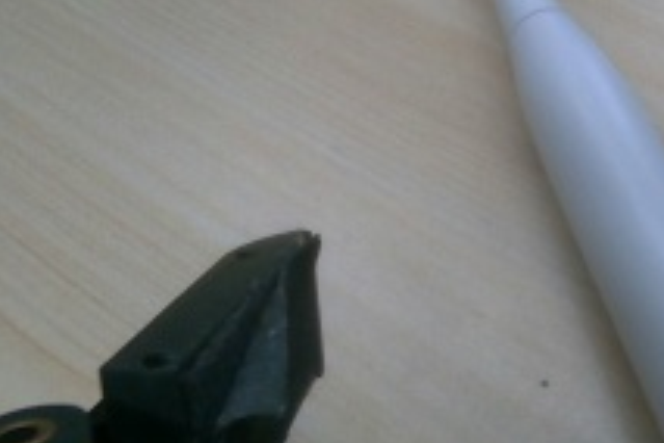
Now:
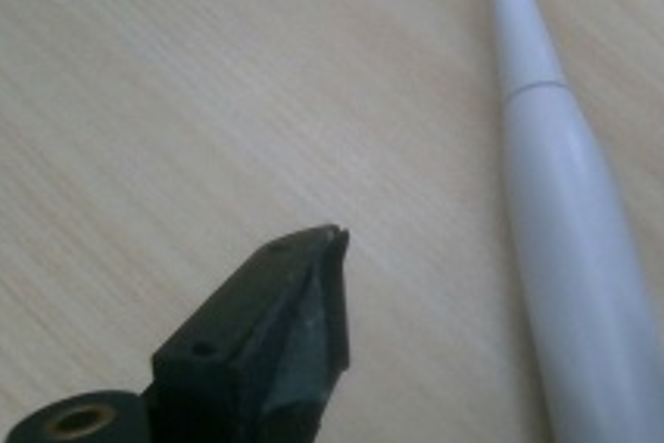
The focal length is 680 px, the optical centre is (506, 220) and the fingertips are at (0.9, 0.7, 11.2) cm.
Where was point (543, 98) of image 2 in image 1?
[543, 23]
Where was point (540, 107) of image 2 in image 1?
[542, 31]
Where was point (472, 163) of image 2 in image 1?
[489, 107]
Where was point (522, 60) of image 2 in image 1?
out of view
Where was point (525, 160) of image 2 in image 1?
[538, 80]
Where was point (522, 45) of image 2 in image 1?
out of view
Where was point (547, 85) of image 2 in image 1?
[544, 12]
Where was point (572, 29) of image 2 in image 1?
out of view
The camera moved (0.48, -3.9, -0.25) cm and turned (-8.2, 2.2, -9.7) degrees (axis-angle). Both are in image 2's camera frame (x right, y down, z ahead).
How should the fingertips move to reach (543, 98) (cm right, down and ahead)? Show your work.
Match in image 1: (543, 23)
Lens distortion: small
Corrected for the turn = (543, 23) rotated by (8.2, -2.2, 9.7) degrees = (561, -79)
Parallax in y = -79 - 98 = -177 px
Pixels from centre = -79 - 220 = -299 px
Depth = (focal length * move down - pixels from centre * move ahead) / parallax = (680 * (-3.9) - (-299) * (-0.25)) / (-177) = (-2652 - 74.75) / (-177) = -2726.75 / (-177) = 15.4 cm
Right of the camera = (x - centre x) * depth / focal length = (543 - 506) * 15.4 / 680 = 0.8 cm
Down from the camera = (y - centre y) * depth / focal length = (98 - 220) * 15.4 / 680 = -2.8 cm
Offset = (right, down, depth) - fingertips = (0.8, -2.8, 15.4) - (0.9, 0.7, 11.2) = (-0.1, -3.5, 4.2) cm
Would closing now pinch that exact spot? no
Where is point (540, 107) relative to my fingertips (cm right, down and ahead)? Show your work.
Match in image 1: (542, 31)
Lens distortion: small
Corrected for the turn = (542, 31) rotated by (8.2, -2.2, 9.7) degrees = (558, -71)
Parallax in y = -71 - 107 = -178 px
Pixels from centre = -71 - 220 = -291 px
Depth = (focal length * move down - pixels from centre * move ahead) / parallax = (680 * (-3.9) - (-291) * (-0.25)) / (-178) = (-2652 - 72.75) / (-178) = -2724.75 / (-178) = 15.3 cm
Right of the camera = (x - centre x) * depth / focal length = (540 - 506) * 15.3 / 680 = 0.8 cm
Down from the camera = (y - centre y) * depth / focal length = (107 - 220) * 15.3 / 680 = -2.5 cm
Offset = (right, down, depth) - fingertips = (0.8, -2.5, 15.3) - (0.9, 0.7, 11.2) = (-0.1, -3.2, 4.1) cm
Would closing now pinch that exact spot? no
